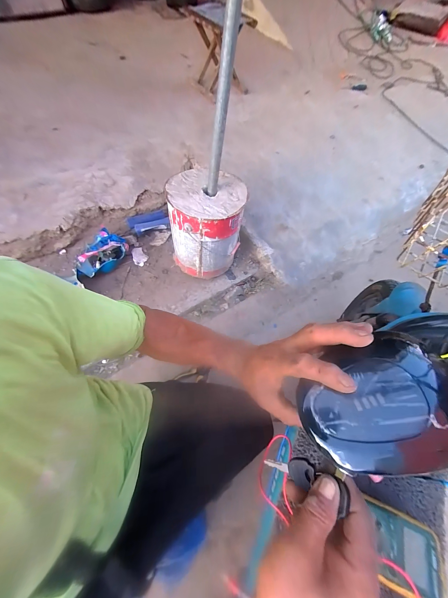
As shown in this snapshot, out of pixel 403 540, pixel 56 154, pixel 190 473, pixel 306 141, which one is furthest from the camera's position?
pixel 306 141

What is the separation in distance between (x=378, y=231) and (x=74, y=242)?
154.2cm

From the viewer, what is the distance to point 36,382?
0.713 ft

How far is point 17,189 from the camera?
3.100ft

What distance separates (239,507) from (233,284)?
0.774m

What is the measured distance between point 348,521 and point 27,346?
0.323 meters

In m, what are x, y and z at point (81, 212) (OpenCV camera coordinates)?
(-0.647, -0.394, 1.014)

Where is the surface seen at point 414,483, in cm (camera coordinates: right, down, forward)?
(35.7, 34.6, 42.0)

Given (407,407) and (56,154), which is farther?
(56,154)

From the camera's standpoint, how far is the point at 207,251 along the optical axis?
0.848 meters

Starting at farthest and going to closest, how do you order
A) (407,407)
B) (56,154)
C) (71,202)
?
(56,154), (71,202), (407,407)

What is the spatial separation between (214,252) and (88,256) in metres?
0.540

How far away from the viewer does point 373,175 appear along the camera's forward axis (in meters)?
1.288

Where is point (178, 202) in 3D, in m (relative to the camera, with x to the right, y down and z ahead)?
(-0.153, -0.321, 0.743)

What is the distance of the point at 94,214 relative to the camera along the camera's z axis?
3.439ft

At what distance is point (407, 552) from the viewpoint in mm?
336

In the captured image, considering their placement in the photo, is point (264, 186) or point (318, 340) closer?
point (318, 340)

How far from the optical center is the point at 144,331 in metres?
0.394

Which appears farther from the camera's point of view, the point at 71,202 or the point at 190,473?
the point at 71,202

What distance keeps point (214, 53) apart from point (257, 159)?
63.5 centimetres

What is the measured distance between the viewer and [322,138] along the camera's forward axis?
129.5 cm

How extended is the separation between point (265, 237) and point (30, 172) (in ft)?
3.687

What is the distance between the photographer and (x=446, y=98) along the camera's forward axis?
1.593 m
